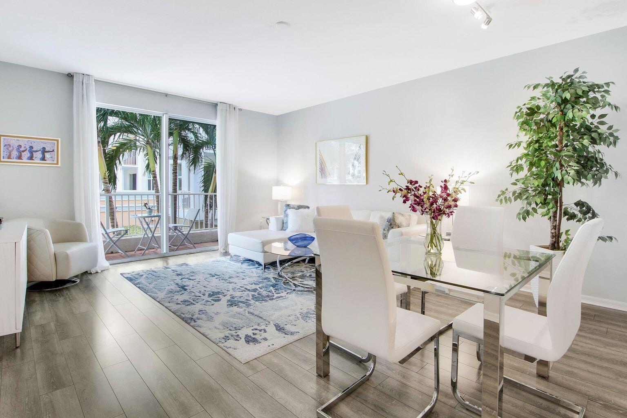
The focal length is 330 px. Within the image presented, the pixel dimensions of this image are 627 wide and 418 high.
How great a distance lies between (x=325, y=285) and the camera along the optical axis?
175 centimetres

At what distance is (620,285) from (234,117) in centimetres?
565

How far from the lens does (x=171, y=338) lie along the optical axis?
2.53 metres

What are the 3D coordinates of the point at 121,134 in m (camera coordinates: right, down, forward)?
(-3.27, -1.27, 5.64)

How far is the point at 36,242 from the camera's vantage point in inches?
138

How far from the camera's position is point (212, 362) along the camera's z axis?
86.1 inches

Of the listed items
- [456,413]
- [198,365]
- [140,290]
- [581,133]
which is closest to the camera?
[456,413]

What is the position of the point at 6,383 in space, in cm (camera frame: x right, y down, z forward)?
(-178, 101, 192)

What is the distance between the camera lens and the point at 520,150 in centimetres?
361

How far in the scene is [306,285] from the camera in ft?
12.5

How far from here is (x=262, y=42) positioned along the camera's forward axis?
337 cm

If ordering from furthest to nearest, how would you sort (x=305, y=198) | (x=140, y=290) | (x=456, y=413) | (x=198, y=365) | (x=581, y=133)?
(x=305, y=198) → (x=140, y=290) → (x=581, y=133) → (x=198, y=365) → (x=456, y=413)

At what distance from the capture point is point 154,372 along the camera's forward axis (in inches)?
81.2

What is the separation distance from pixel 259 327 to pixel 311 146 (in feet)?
12.9

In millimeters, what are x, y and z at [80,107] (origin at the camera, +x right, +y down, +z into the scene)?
(-3062, -1328, 4352)

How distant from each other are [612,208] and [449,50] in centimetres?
222

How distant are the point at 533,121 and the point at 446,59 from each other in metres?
1.27

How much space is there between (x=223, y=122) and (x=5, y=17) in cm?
312

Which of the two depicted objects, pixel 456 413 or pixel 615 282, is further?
pixel 615 282

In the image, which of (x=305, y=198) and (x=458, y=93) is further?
(x=305, y=198)

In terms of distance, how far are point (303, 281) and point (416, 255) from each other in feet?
6.86

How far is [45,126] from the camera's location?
423 centimetres

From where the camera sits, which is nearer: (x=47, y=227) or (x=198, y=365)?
(x=198, y=365)
